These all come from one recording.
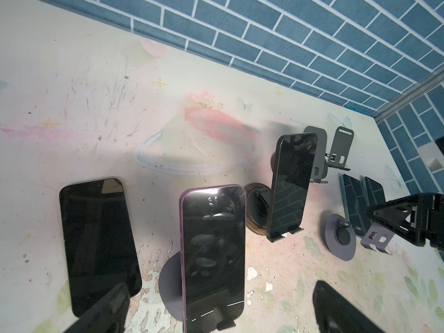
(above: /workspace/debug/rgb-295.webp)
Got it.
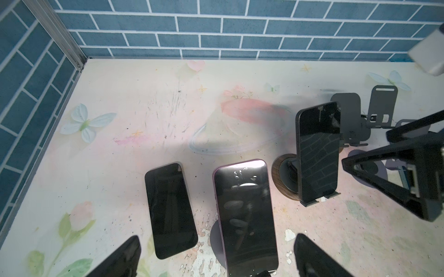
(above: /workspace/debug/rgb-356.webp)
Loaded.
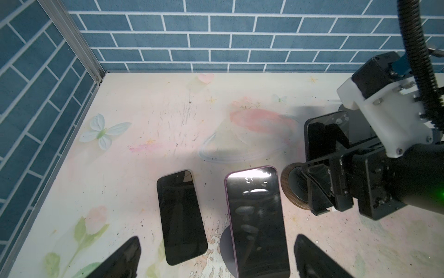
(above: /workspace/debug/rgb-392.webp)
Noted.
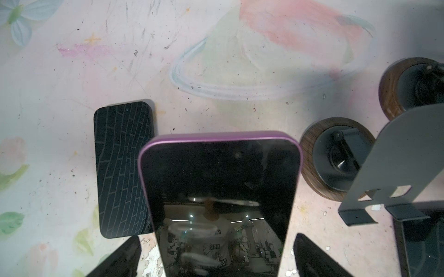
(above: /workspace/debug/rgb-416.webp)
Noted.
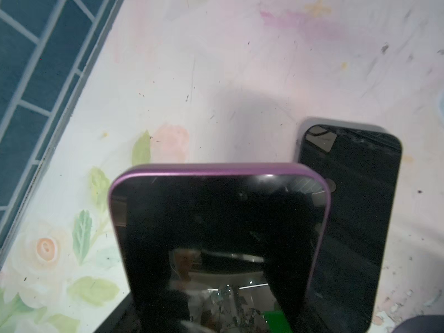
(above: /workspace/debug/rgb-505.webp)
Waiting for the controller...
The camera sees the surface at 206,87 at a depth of 184 millimeters.
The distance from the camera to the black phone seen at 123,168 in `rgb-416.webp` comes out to 191 millimeters.
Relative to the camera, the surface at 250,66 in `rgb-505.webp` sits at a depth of 182 millimeters.
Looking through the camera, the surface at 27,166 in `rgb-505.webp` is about 238 millimeters away.
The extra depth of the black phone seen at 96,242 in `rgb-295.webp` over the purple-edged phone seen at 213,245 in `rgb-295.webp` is 47 millimeters.
